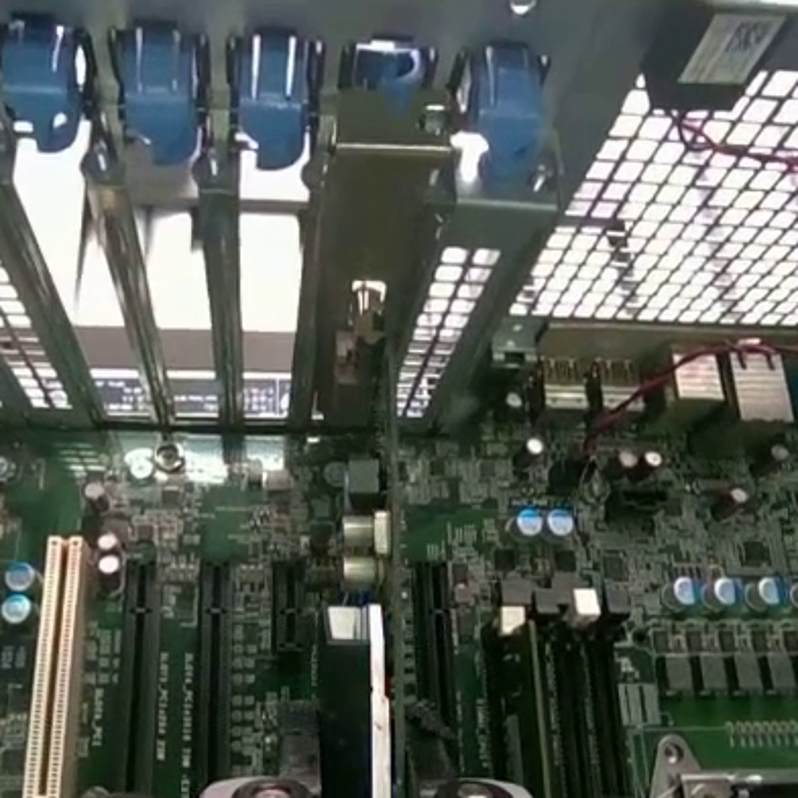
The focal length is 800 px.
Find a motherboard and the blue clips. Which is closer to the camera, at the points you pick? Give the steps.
Motherboard: pixel (691, 599), depth ≈ 23.0 cm
Blue clips: pixel (163, 78), depth ≈ 13.4 cm
Depths: 13.4 < 23.0
Answer: blue clips
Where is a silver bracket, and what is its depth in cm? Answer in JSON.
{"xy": [375, 231], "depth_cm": 15.8}
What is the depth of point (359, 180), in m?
0.146
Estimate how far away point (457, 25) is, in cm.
13.2
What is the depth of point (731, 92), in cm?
13.4
